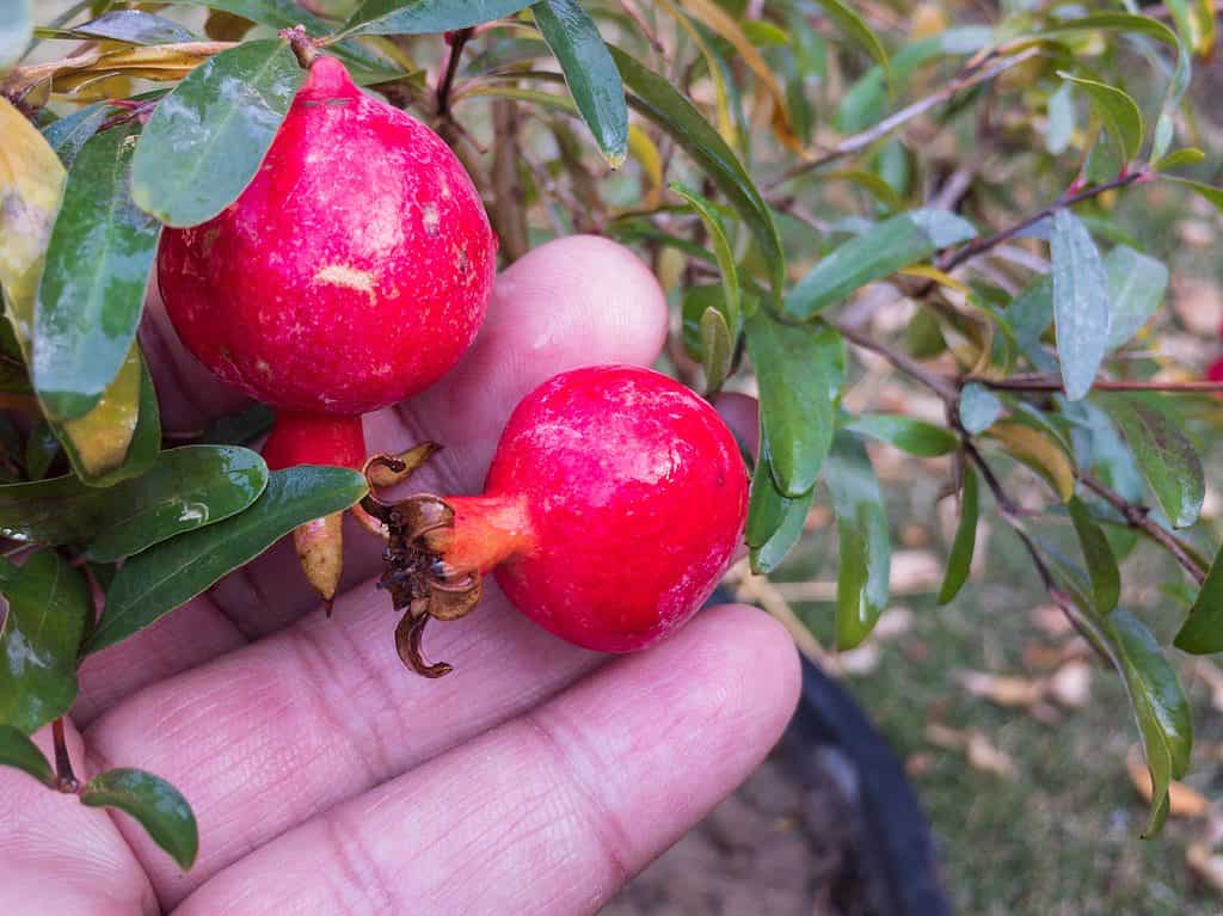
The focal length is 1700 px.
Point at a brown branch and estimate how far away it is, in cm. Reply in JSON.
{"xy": [905, 115], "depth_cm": 26.5}
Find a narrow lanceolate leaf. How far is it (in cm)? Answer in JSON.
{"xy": [91, 277], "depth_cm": 18.1}
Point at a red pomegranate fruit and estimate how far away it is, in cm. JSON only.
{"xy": [335, 276], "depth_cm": 19.7}
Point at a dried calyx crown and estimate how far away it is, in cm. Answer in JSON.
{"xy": [417, 555], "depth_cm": 20.9}
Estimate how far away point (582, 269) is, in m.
0.253
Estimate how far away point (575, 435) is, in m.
0.215
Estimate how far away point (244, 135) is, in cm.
18.7
